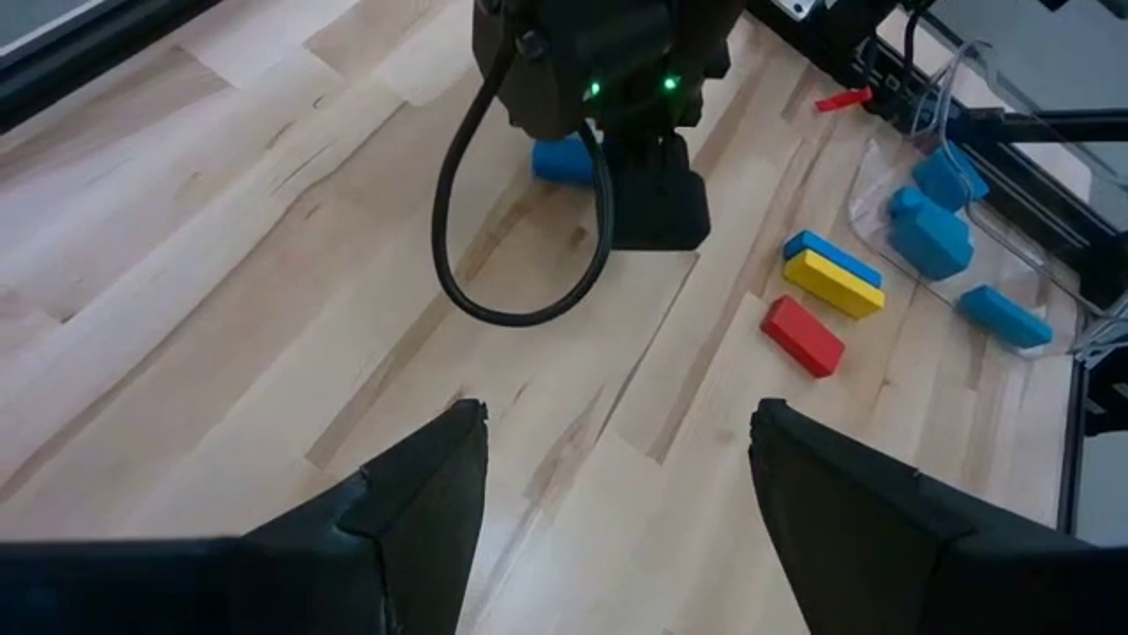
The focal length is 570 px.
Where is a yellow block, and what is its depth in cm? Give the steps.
Pixel: (813, 272)
Edges: (791, 260), (878, 309)
Span in the image = √((878 − 791)² + (309 − 260)²) = 100 px
Physical span ≈ 7.8 cm
Distance from the camera = focal length × physical span ÷ span in the image = 570 × 7.8 ÷ 100 = 44.5 cm
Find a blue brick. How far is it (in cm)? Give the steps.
Pixel: (935, 173)
Edges: (932, 155), (964, 201)
Span in the image = √((964 − 932)² + (201 − 155)²) = 56 px
Physical span ≈ 5.1 cm
Distance from the camera = focal length × physical span ÷ span in the image = 570 × 5.1 ÷ 56 = 51.9 cm
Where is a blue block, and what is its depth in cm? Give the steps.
Pixel: (984, 306)
Edges: (966, 293), (1042, 344)
Span in the image = √((1042 − 966)² + (344 − 293)²) = 92 px
Physical span ≈ 7.9 cm
Distance from the camera = focal length × physical span ÷ span in the image = 570 × 7.9 ÷ 92 = 48.9 cm
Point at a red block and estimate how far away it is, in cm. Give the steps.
Pixel: (794, 327)
Edges: (770, 307), (836, 365)
Span in the image = √((836 − 770)² + (365 − 307)²) = 88 px
Physical span ≈ 6.4 cm
Distance from the camera = focal length × physical span ÷ span in the image = 570 × 6.4 ÷ 88 = 41.5 cm
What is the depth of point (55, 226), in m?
0.293
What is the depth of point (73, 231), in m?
0.295
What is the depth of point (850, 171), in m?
0.520
